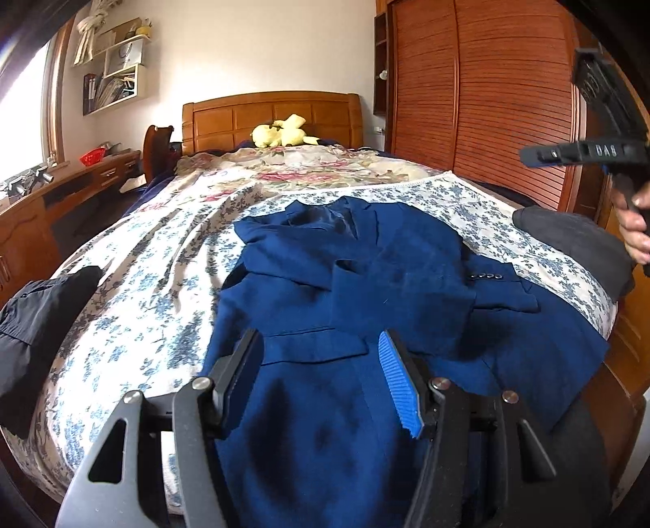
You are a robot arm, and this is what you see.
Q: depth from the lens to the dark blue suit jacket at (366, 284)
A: It's roughly 0.218 meters from the lens.
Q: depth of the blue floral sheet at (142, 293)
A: It's roughly 0.323 meters from the lens.
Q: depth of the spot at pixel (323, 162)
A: It's roughly 1.398 meters from the lens.
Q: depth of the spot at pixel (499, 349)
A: It's roughly 0.209 meters from the lens.
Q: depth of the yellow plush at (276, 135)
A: It's roughly 1.541 meters from the lens.
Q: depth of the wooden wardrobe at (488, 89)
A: It's roughly 0.714 meters from the lens.
